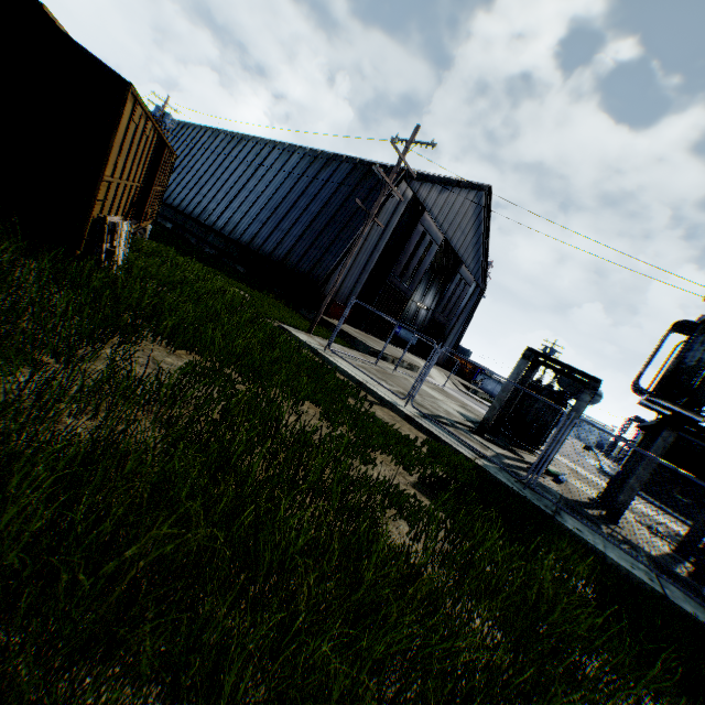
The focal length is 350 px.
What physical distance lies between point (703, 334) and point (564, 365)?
3.56 m

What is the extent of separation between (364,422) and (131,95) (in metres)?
7.50

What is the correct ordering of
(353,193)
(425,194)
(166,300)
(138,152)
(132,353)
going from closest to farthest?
(132,353), (166,300), (138,152), (353,193), (425,194)

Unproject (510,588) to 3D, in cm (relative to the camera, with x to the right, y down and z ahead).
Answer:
(162, 242, 361)

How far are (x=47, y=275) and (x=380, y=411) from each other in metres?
7.23

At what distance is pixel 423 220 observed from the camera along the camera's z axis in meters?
27.3

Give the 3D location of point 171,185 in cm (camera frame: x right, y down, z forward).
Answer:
(-1897, -1747, 3691)

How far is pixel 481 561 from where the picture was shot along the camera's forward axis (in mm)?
3930

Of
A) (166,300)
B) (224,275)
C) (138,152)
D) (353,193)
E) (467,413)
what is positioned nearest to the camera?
(166,300)

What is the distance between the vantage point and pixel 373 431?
6.84 metres

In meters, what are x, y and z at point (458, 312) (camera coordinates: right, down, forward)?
(12.19, -4.61, 40.41)

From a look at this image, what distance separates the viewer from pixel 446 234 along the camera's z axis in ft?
101

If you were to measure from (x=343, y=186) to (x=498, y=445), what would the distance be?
20392 millimetres

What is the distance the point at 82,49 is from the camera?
5.84 m

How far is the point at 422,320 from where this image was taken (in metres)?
47.3

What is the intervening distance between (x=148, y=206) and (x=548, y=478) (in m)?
17.8

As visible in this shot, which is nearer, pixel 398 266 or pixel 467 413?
pixel 467 413

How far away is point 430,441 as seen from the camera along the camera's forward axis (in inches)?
336

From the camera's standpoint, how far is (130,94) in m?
6.20

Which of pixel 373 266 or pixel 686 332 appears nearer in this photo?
pixel 686 332

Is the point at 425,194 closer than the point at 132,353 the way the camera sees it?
No

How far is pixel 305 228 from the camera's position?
24969mm

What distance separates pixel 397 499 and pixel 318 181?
87.0 feet
